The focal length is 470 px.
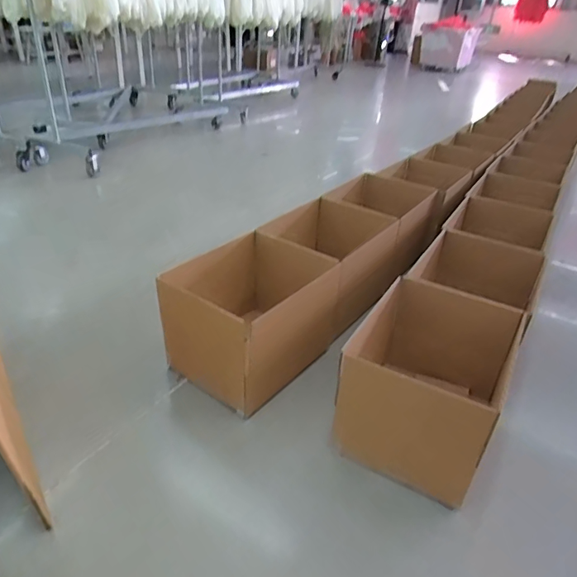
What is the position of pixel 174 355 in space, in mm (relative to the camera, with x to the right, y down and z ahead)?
(-311, 181, 1281)

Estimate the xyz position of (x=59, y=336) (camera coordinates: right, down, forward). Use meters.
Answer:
(-0.930, 0.197, 1.918)

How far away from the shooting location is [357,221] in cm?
154.2

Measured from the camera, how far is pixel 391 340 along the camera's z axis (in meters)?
1.37

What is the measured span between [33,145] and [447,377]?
7.340 feet

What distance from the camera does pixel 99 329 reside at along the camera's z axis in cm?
195.4

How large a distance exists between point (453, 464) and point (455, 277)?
807 millimetres

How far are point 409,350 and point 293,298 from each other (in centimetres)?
40.1

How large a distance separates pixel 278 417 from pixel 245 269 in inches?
18.07

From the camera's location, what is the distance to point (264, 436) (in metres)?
1.20

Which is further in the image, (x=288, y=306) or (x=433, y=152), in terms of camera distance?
(x=433, y=152)

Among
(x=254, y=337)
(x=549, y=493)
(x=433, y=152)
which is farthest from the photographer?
(x=433, y=152)

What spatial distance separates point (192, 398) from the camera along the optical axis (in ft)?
3.98

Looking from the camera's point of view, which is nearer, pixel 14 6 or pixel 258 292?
pixel 258 292

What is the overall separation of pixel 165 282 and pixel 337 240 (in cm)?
65.7

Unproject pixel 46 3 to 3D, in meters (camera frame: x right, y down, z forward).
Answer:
(-1.031, -1.215, 2.011)

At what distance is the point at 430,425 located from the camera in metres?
0.95

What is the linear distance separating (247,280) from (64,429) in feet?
2.12

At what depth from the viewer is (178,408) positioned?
3.966 ft

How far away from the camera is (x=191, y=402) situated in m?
1.21

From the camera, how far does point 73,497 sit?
3.345 feet

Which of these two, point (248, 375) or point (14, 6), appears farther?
point (14, 6)

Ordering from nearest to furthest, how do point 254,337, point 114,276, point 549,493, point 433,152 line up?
point 254,337, point 549,493, point 114,276, point 433,152
